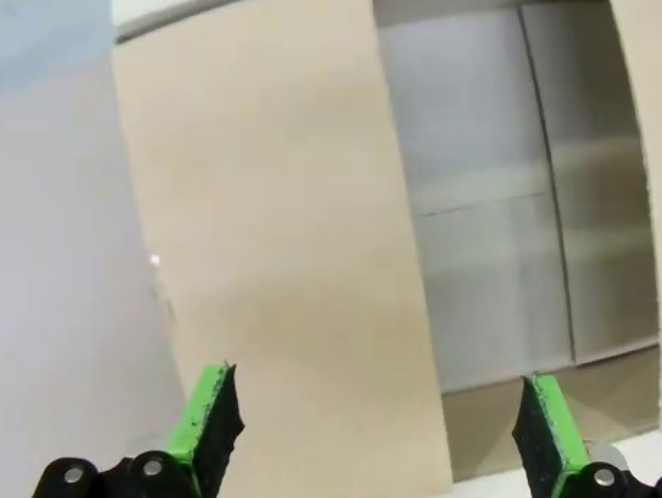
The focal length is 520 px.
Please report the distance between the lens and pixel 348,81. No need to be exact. around 8 in
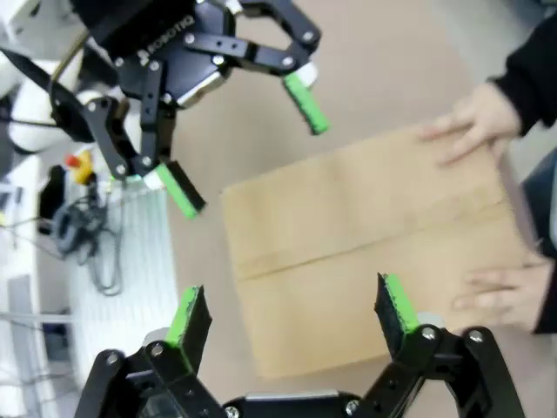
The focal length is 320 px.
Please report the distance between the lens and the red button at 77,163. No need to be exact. around 33 in
